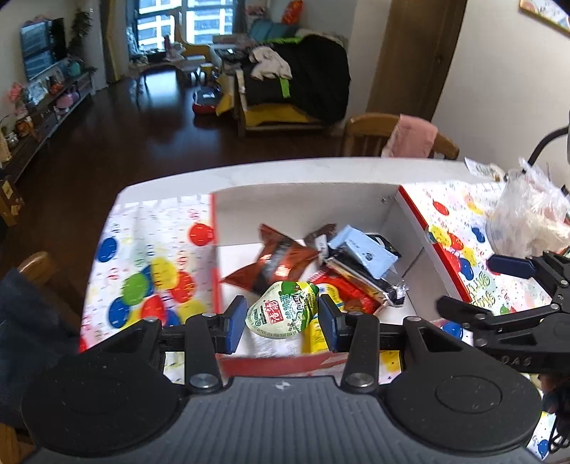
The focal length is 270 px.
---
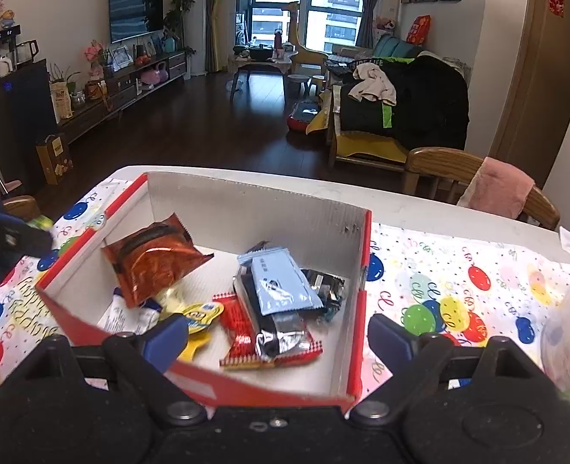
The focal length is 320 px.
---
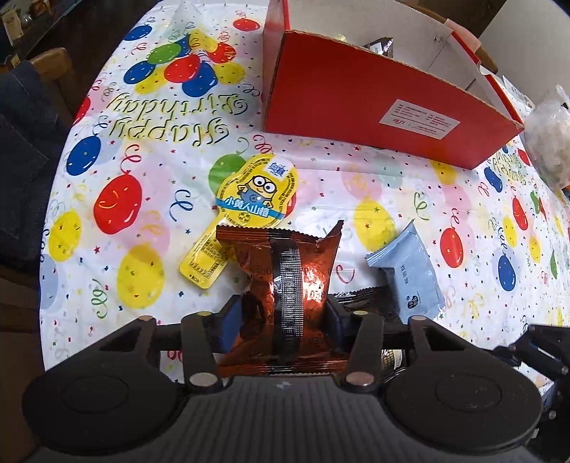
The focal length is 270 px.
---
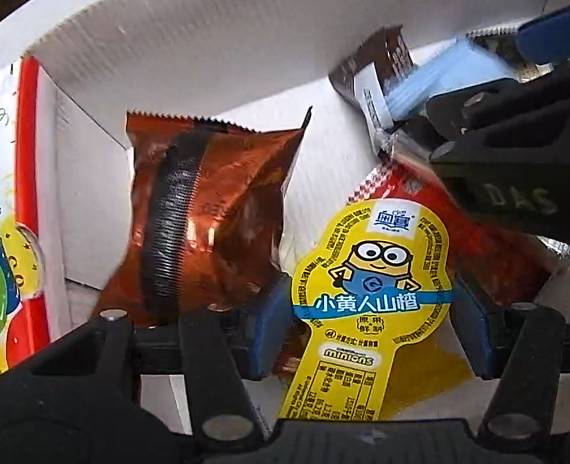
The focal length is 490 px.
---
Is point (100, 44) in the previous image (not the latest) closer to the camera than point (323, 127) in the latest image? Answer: No.
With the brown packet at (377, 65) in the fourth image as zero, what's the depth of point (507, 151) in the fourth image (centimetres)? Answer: -13.9
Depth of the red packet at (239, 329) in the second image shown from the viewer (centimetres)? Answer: 29.4
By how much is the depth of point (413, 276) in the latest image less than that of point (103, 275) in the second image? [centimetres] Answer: 17.3
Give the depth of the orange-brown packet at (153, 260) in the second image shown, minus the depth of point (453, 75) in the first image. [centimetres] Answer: -60.1
